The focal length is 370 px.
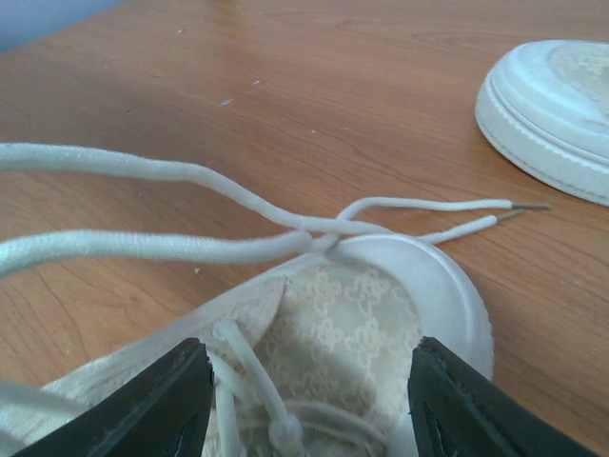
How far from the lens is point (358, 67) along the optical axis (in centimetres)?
34.5

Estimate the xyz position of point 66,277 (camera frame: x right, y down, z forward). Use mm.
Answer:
(-146, 30, 225)

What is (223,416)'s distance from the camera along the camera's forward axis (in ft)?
0.386

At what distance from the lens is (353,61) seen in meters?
0.354

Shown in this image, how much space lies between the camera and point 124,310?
0.203 metres

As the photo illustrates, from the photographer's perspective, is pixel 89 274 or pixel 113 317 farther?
pixel 89 274

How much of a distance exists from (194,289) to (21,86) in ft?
1.357

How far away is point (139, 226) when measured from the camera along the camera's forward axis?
9.69 inches

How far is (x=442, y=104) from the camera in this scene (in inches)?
11.25

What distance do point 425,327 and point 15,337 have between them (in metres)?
0.215

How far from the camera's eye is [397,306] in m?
0.128

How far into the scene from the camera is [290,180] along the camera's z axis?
253 mm

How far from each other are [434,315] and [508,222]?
11.2cm

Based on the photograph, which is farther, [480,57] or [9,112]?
[9,112]

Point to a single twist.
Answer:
[320, 233]

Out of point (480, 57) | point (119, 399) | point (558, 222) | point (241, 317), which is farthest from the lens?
point (480, 57)

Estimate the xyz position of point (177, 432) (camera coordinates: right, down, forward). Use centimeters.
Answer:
(-2.7, 4.3, 7.8)

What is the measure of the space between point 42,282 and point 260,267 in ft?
0.449
